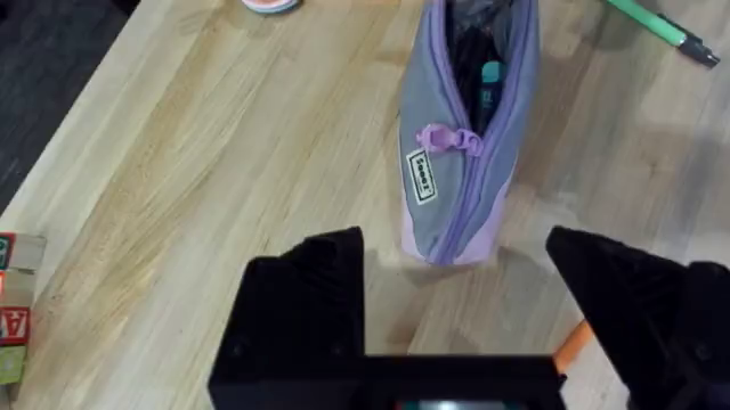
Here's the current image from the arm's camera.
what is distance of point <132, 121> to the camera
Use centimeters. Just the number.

41.2

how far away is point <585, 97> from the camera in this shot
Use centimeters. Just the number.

35.5

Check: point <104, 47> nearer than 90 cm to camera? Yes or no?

no

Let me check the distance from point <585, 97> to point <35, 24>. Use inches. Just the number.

76.5

